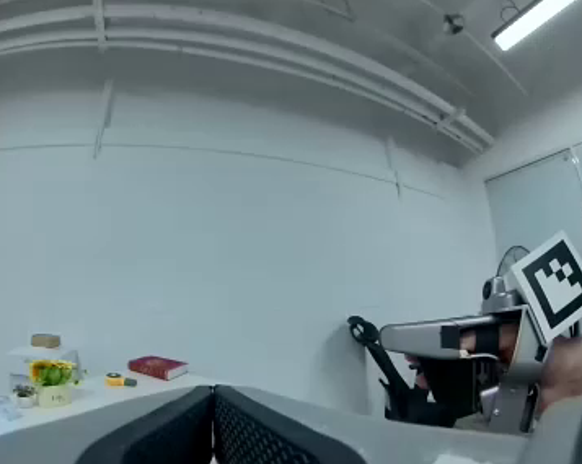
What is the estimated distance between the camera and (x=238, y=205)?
1.664m

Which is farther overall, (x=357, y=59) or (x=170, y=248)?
(x=357, y=59)

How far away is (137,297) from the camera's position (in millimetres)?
1226

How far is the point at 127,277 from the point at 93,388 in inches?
27.25

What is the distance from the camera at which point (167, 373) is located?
3.094 feet

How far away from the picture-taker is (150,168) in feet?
4.741

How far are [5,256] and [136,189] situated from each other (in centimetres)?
98.8

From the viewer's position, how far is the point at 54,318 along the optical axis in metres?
0.951

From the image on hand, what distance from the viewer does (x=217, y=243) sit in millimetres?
1533

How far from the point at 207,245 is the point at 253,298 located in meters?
0.462

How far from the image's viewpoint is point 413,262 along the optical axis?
234.2cm

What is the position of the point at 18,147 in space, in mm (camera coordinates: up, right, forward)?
(693, -1811, 1027)

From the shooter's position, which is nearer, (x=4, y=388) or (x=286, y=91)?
(x=4, y=388)

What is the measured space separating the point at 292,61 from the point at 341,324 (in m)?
1.956

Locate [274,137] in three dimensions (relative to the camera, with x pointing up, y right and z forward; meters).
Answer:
(0.750, -0.106, 1.945)

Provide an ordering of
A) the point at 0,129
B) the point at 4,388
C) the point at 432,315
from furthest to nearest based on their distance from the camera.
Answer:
the point at 432,315 → the point at 0,129 → the point at 4,388

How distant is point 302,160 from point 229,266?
1.042 metres

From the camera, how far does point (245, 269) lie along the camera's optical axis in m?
1.578

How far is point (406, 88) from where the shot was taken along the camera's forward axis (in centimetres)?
206.2

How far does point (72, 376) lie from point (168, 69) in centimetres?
223.0

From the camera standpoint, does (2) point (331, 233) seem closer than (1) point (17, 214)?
No

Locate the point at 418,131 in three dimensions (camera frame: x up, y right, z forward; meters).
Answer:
(1.215, 1.570, 2.966)

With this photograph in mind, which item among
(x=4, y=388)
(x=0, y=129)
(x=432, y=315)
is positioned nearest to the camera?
(x=4, y=388)
